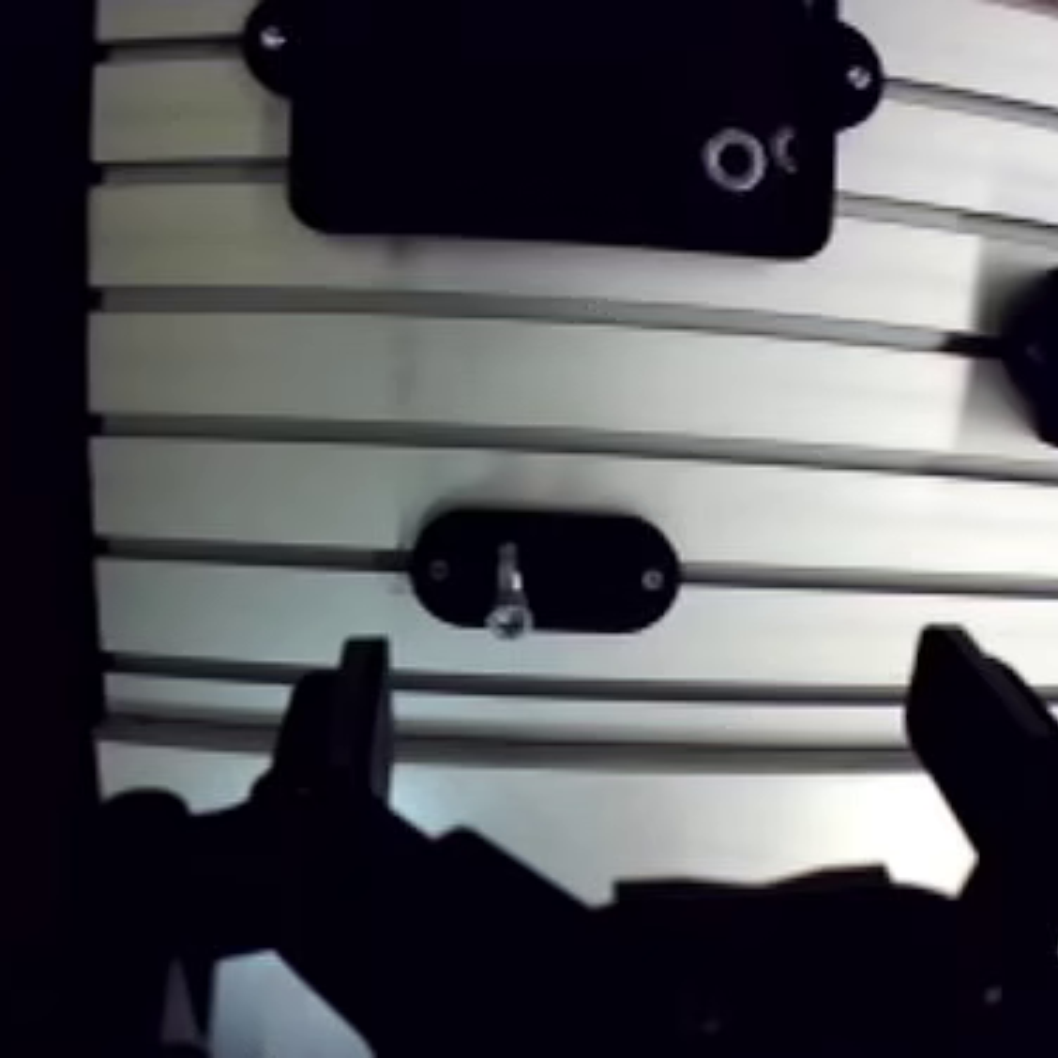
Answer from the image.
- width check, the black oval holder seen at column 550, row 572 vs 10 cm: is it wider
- No
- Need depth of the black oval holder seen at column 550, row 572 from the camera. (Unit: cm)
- 41 cm
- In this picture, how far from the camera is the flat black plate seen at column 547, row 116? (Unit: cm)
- 38 cm
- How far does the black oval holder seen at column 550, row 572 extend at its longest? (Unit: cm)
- 11 cm
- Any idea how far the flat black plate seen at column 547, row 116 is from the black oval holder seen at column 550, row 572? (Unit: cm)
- 17 cm
